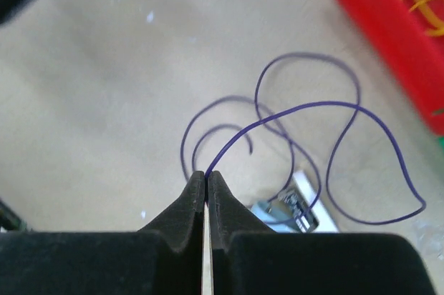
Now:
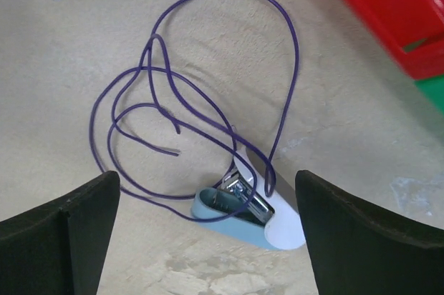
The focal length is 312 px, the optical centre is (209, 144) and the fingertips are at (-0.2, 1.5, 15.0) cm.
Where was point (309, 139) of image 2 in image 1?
[351, 175]
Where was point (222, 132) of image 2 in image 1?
[284, 158]
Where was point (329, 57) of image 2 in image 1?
[375, 115]
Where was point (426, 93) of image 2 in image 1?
out of view
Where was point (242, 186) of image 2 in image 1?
[296, 198]
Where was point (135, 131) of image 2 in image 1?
[217, 144]
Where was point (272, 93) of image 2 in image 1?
[328, 134]
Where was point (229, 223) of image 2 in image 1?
[279, 229]
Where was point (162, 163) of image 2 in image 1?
[231, 174]
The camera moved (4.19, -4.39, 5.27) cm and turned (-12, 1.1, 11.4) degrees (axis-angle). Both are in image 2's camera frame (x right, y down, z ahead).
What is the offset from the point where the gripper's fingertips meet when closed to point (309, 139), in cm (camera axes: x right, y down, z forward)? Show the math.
Match in image 1: (351, 175)
Lens distortion: small
With the camera's turn undone = (351, 175) rotated by (12, -1.1, -11.4) degrees = (342, 82)
Parallax in y = 82 − 139 = -57 px
Pixels from centre = 82 − 144 = -62 px
Depth = (focal length × move down − pixels from centre × move ahead) ÷ parallax = (312 × (-4.39) − (-62) × 5.27) ÷ (-57) = (-1369.68 − (-326.74)) ÷ (-57) = -1042.94 ÷ (-57) = 18.3 cm
Right of the camera = (x − centre x) × depth ÷ focal length = (309 − 209) × 18.3 ÷ 312 = 5.9 cm
Down from the camera = (y − centre y) × depth ÷ focal length = (139 − 144) × 18.3 ÷ 312 = -0.3 cm
Offset = (right, down, depth) − fingertips = (5.9, -0.3, 18.3) − (-0.2, 1.5, 15.0) = (6.1, -1.8, 3.3) cm
Between the fingers? no
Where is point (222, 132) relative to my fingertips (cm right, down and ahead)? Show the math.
Match in image 1: (284, 158)
Lens distortion: small
With the camera's turn undone = (284, 158) rotated by (12, -1.1, -11.4) degrees = (274, 78)
Parallax in y = 78 − 132 = -54 px
Pixels from centre = 78 − 144 = -66 px
Depth = (focal length × move down − pixels from centre × move ahead) ÷ parallax = (312 × (-4.39) − (-66) × 5.27) ÷ (-54) = (-1369.68 − (-347.82)) ÷ (-54) = -1021.86 ÷ (-54) = 18.9 cm
Right of the camera = (x − centre x) × depth ÷ focal length = (222 − 209) × 18.9 ÷ 312 = 0.8 cm
Down from the camera = (y − centre y) × depth ÷ focal length = (132 − 144) × 18.9 ÷ 312 = -0.7 cm
Offset = (right, down, depth) − fingertips = (0.8, -0.7, 18.9) − (-0.2, 1.5, 15.0) = (1.0, -2.2, 3.9) cm
Between the fingers? no
